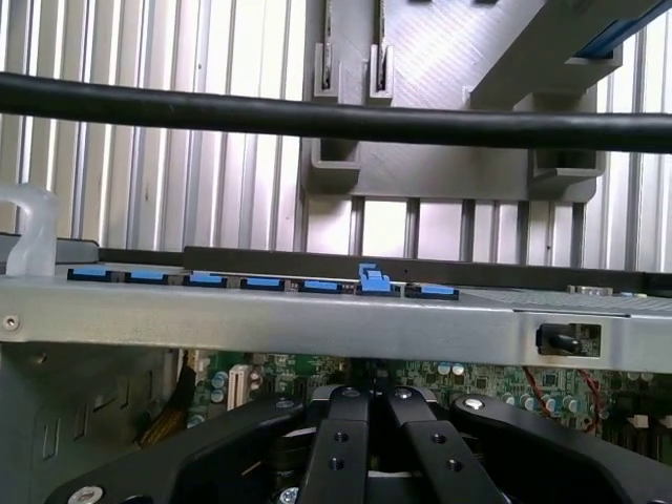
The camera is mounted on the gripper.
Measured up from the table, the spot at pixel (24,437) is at 15.7 centimetres.
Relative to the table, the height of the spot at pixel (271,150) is 0.0 centimetres.
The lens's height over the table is 29.5 centimetres.
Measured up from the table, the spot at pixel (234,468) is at 20.2 centimetres.
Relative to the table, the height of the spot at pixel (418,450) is 21.1 centimetres.
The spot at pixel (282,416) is 19.3 centimetres above the table.
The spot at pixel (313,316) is 17.4 centimetres above the table.
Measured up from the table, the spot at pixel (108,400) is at 10.5 centimetres.
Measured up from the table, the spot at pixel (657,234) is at 0.0 centimetres.
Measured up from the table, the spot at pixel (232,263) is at 1.7 centimetres.
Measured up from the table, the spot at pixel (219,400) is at 3.0 centimetres.
